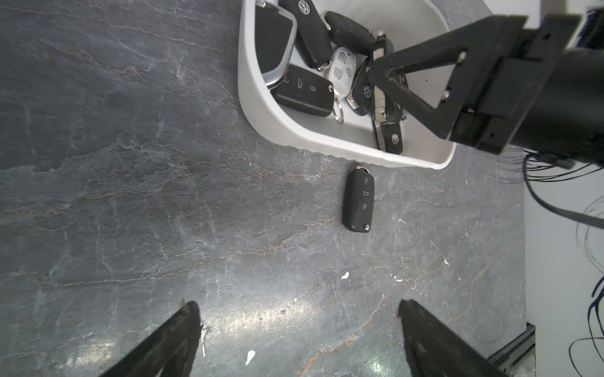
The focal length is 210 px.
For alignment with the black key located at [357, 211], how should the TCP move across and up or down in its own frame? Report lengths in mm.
Right 62 millimetres and down 32 millimetres
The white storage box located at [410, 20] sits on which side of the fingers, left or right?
Right
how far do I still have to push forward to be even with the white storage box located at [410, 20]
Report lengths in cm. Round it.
~23 centimetres
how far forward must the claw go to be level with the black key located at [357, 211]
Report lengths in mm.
~129 millimetres
